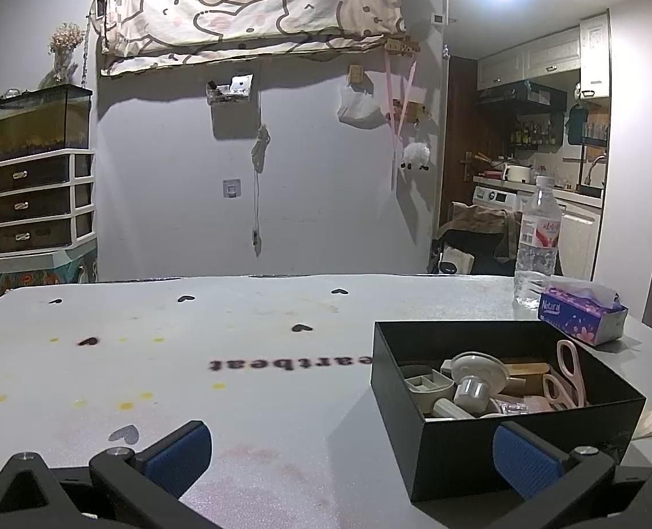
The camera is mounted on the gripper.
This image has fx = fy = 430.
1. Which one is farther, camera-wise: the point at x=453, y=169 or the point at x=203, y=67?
The point at x=453, y=169.
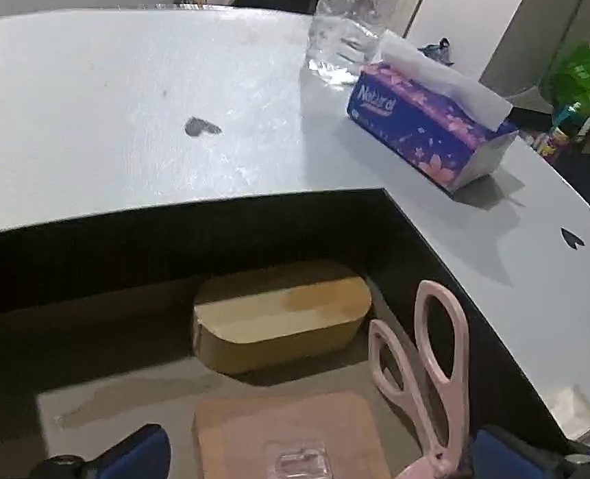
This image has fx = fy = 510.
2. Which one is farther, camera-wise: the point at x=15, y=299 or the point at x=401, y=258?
The point at x=401, y=258.
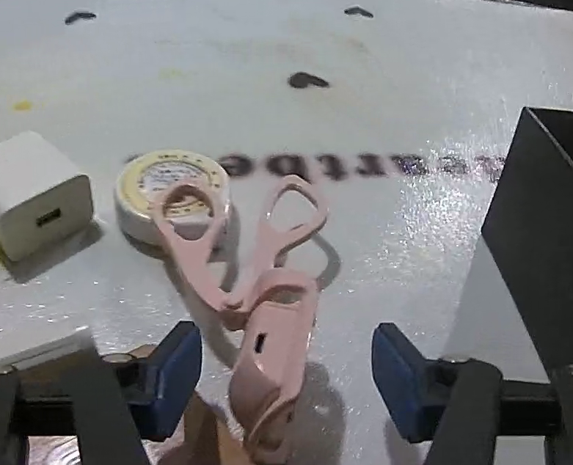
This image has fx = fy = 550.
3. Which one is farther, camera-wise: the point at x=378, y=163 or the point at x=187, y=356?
The point at x=378, y=163.
